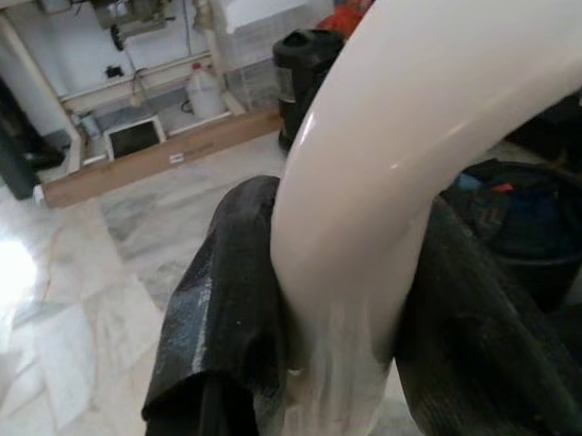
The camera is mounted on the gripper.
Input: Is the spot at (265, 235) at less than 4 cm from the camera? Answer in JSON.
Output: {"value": false}
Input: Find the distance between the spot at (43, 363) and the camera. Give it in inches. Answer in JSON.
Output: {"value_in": 40.6}
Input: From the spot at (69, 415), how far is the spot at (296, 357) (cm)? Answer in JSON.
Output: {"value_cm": 105.2}
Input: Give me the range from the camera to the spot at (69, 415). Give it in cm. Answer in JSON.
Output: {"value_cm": 92.1}
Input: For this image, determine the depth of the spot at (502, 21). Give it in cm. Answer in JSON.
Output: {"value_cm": 5.8}
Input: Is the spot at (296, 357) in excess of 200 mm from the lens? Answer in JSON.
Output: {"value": false}
